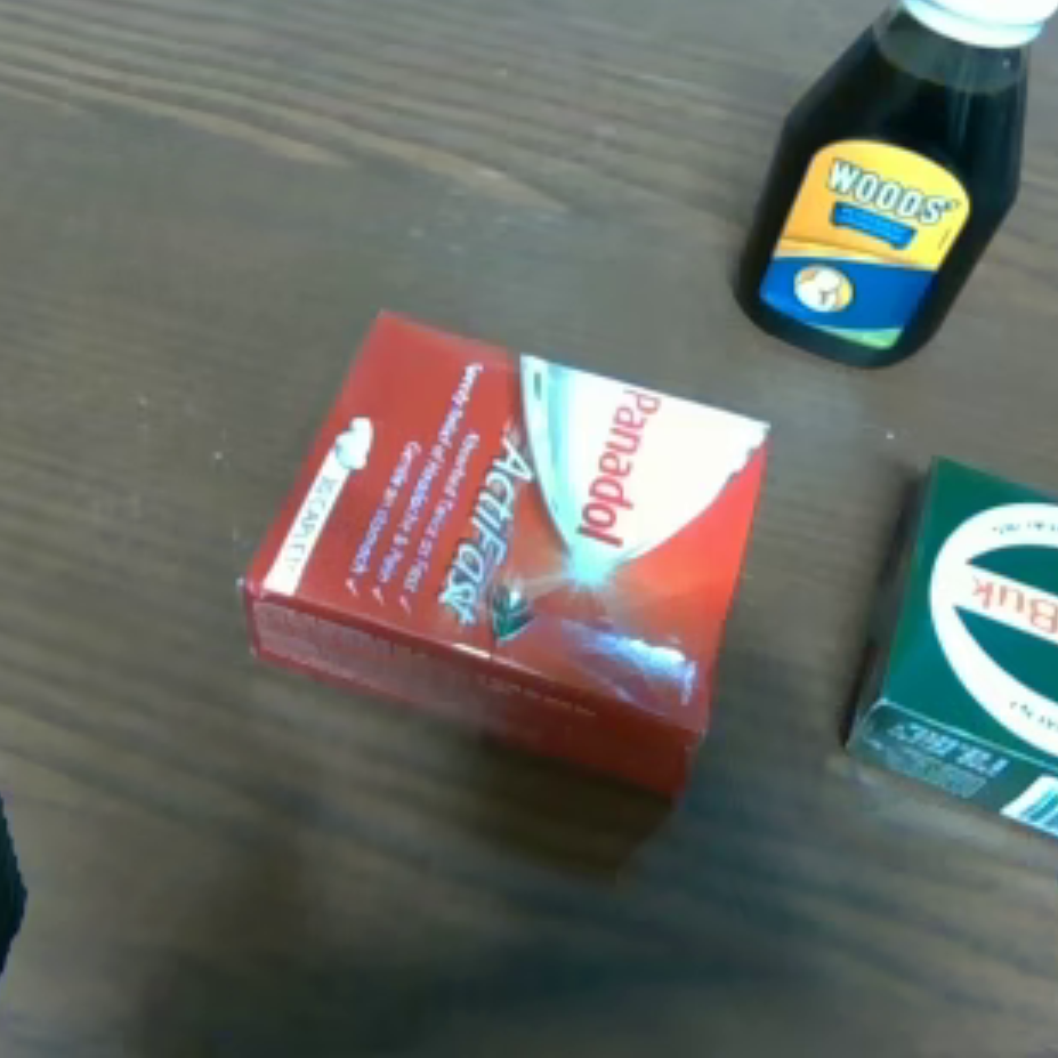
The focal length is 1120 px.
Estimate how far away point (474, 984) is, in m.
0.191
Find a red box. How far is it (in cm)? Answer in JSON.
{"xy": [494, 566], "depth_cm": 20.4}
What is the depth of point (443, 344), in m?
0.234
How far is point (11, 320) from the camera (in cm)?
26.8
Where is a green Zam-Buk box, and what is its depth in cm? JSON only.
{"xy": [1049, 676], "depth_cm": 20.7}
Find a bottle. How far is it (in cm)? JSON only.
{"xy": [891, 179], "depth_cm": 23.7}
